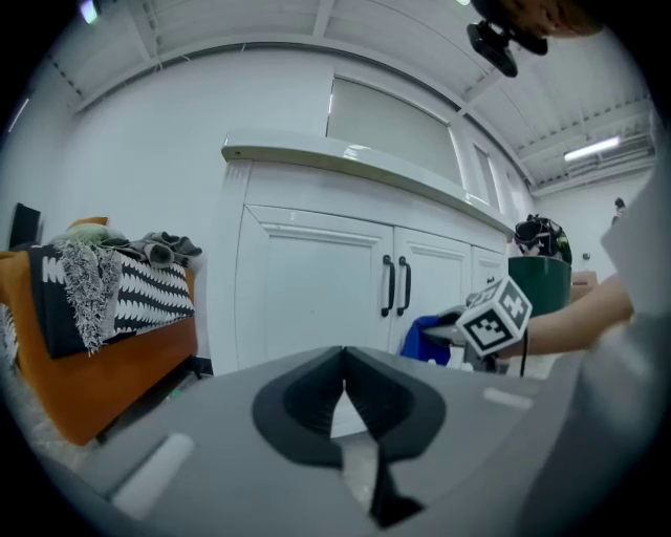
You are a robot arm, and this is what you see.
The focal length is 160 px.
Tell me: the cabinet doors at 314,298 or the spot at 459,149, which is nearer the camera? The cabinet doors at 314,298 are in front.
What is the distance between the camera and the point at 426,340? Use inches. 10.8 inches or so.
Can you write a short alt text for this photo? Fisheye view of a dark gripper in front of a white cabinet, with an orange seat to the left.
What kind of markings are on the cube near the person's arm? Black-and-white square marker patterns
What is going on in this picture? A dark two-fingered gripper points toward a white cabinet in a bright room, while an arm reaches in from the right near a cube with black-and-white markers.
